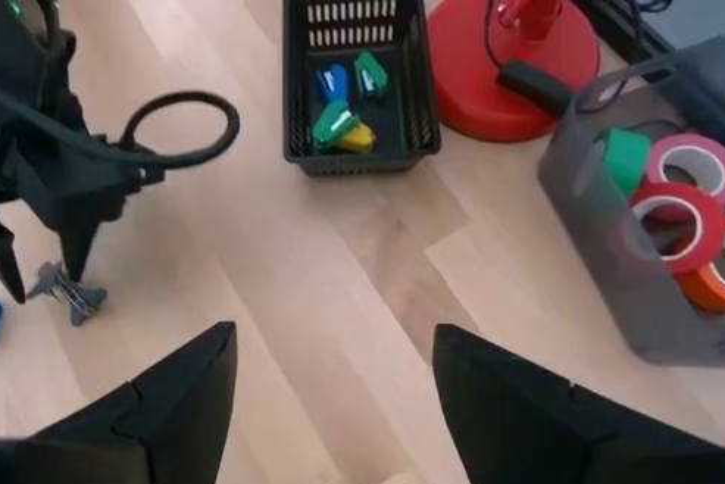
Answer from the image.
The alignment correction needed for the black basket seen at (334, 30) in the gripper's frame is 2.3 centimeters right and 9.9 centimeters up.
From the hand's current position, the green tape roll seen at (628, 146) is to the right.
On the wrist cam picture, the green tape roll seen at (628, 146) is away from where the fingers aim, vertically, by 1.7 centimeters up.
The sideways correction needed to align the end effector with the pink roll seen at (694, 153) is 28.1 centimeters right.
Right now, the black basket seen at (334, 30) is 37.8 centimeters from the gripper tips.
